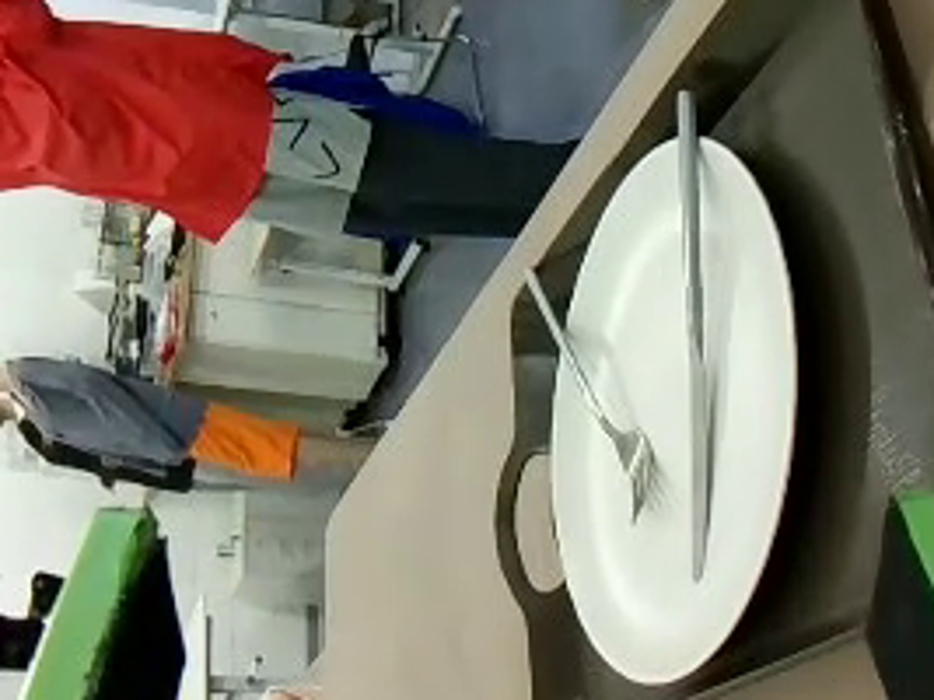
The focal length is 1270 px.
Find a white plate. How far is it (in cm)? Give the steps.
Location: (652, 621)
Endpoints: (675, 145), (675, 680)
Size in pixels = 680 - 145 = 535 px
Real size ~ 25.4 cm
Distance from the camera = focal length * real size / size in pixels = 1270 * 25.4 / 535 = 60.3 cm
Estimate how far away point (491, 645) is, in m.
0.824
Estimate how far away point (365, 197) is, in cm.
271.2
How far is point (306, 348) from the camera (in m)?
4.665
